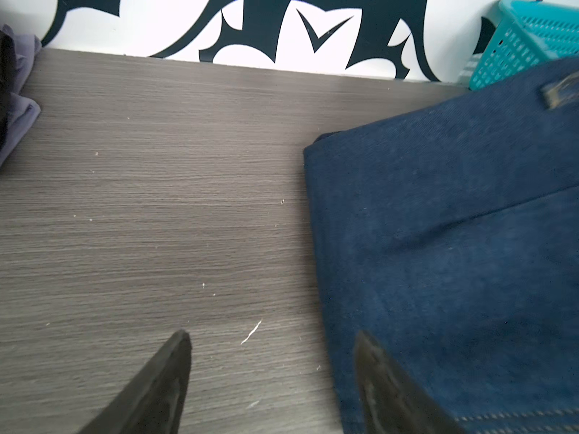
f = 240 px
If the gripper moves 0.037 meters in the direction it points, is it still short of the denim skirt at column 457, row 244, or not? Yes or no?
Yes.

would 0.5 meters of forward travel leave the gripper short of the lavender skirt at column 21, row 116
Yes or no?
No.

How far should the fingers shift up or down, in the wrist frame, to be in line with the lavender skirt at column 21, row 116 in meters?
Up: 0.053 meters.

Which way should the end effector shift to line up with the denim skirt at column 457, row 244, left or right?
Right.

